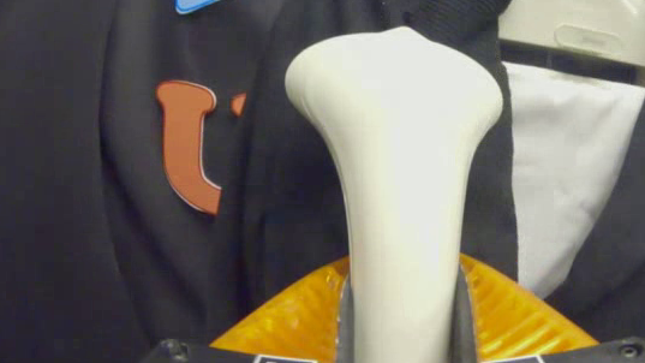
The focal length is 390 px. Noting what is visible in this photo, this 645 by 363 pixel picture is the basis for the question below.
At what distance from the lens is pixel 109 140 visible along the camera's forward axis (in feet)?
1.93

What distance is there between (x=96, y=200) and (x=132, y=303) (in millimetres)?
254

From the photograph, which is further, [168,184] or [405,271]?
[168,184]

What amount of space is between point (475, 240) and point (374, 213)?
6.8 centimetres

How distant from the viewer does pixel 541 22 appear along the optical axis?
0.15 m

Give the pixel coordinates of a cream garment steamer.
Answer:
[398,207]

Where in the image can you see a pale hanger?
(586,9)

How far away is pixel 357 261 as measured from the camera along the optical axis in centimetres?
11.8

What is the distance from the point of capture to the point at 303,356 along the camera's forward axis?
0.09 m

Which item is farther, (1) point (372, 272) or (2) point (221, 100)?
(2) point (221, 100)

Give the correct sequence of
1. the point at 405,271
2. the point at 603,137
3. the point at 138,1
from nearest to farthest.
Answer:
the point at 405,271, the point at 603,137, the point at 138,1

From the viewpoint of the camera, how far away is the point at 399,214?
0.367ft

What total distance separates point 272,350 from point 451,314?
0.177 feet

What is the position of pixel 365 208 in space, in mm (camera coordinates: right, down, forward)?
(13, 9, 116)

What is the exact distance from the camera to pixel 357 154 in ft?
0.38

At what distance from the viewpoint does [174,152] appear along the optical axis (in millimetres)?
604

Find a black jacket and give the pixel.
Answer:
[297,171]

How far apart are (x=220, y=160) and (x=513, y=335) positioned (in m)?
0.56

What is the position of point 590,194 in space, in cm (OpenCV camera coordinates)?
(12.7, 1.3, 15.5)

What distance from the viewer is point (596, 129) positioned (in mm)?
150
